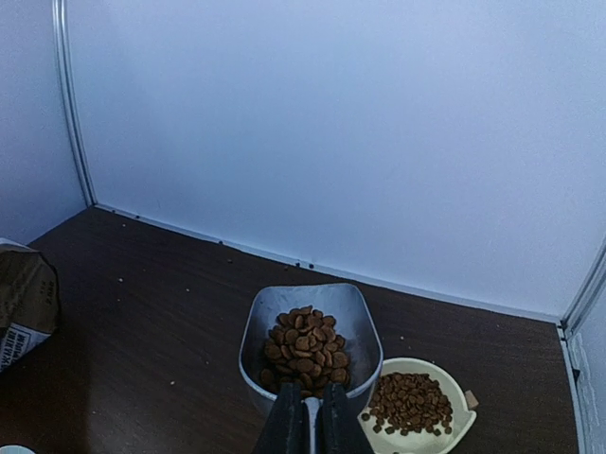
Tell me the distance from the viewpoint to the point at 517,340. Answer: 395 mm
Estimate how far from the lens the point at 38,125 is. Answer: 592 mm
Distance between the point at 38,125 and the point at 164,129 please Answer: 404 mm
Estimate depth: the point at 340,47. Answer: 404 mm
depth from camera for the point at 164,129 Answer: 586 mm
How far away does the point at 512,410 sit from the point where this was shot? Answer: 296 mm
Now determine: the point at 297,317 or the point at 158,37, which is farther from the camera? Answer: The point at 158,37
